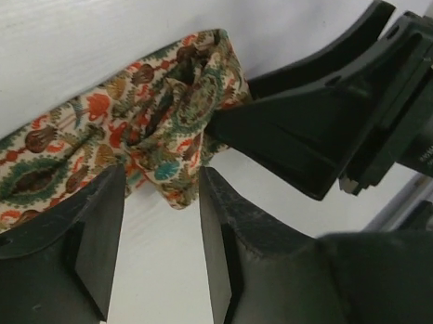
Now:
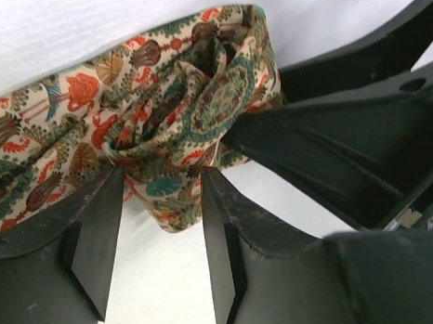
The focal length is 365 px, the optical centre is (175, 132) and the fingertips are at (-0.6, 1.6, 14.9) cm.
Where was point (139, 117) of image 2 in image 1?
[142, 122]
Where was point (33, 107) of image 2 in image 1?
[65, 119]
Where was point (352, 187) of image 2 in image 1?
[303, 163]
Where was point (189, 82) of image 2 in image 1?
[173, 91]
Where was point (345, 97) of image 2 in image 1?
[289, 93]
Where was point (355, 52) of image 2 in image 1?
[308, 63]
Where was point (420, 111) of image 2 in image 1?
[338, 100]
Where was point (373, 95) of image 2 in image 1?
[307, 90]
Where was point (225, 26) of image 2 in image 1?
[201, 47]
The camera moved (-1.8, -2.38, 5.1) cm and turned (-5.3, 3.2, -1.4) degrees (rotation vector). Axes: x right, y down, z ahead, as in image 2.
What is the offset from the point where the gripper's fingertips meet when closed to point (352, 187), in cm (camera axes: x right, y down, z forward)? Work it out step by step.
Same point in image 1: (303, 163)
Lens distortion: small
Without the rotation = (303, 163) rotated by (5.3, -3.2, 1.4) degrees = (280, 132)
Shift in x = 280 - 352 = -72 px
Pixels from centre = 280 - 175 = 105 px
Depth = (focal length · move right - pixels from centre · move ahead) / shift = (365 · (-1.8) - 105 · 5.1) / (-72) = (-657 - 535.5) / (-72) = -1192.5 / (-72) = 16.6 cm
Right of the camera = (x - centre x) · depth / focal length = (352 - 175) · 16.6 / 365 = 8.0 cm
Down from the camera = (y - centre y) · depth / focal length = (187 - 132) · 16.6 / 365 = 2.5 cm
Offset = (right, down, depth) - fingertips = (8.0, 2.5, 16.6) - (-0.6, 1.6, 14.9) = (8.6, 0.9, 1.7) cm
Between the fingers? no
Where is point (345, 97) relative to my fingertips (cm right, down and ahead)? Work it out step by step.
Same point in image 1: (289, 93)
Lens distortion: small
Without the rotation = (289, 93) rotated by (5.3, -3.2, 1.4) degrees = (270, 62)
Shift in x = 270 - 345 = -75 px
Pixels from centre = 270 - 175 = 95 px
Depth = (focal length · move right - pixels from centre · move ahead) / shift = (365 · (-1.8) - 95 · 5.1) / (-75) = (-657 - 484.5) / (-75) = -1141.5 / (-75) = 15.2 cm
Right of the camera = (x - centre x) · depth / focal length = (345 - 175) · 15.2 / 365 = 7.1 cm
Down from the camera = (y - centre y) · depth / focal length = (97 - 132) · 15.2 / 365 = -1.5 cm
Offset = (right, down, depth) - fingertips = (7.1, -1.5, 15.2) - (-0.6, 1.6, 14.9) = (7.7, -3.1, 0.3) cm
Between the fingers? no
